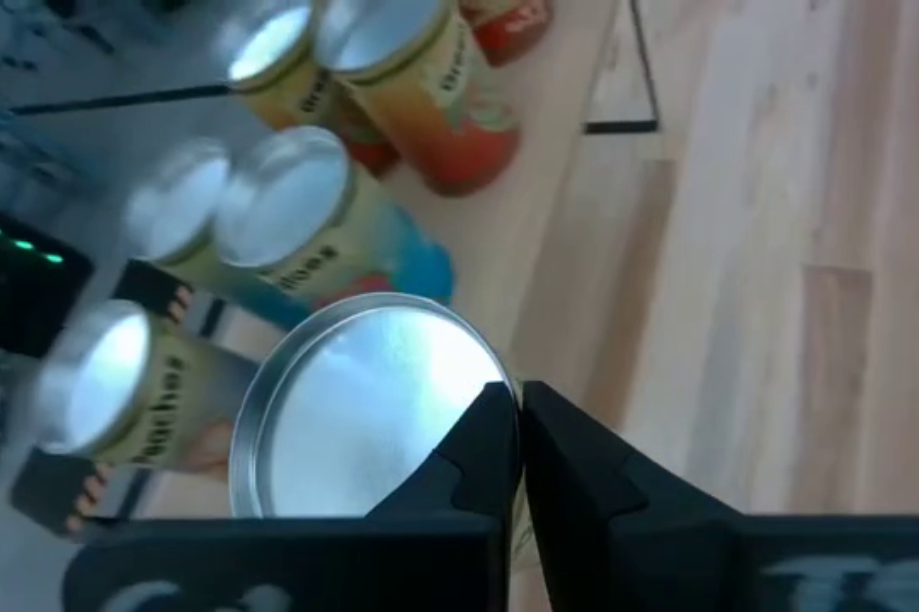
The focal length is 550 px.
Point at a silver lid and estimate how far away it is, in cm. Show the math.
Location: (286, 181)
Endpoints: (220, 255), (337, 138)
Apparent span = sqrt((337 - 220)**2 + (255 - 138)**2) = 165 px
Physical span ~ 6.8 cm
Depth = focal length * physical span / apparent span = 550 * 6.8 / 165 = 22.7 cm
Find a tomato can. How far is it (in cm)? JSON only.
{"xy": [291, 92], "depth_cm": 28.7}
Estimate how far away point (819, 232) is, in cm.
36.7
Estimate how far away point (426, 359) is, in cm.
12.4
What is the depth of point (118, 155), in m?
2.641
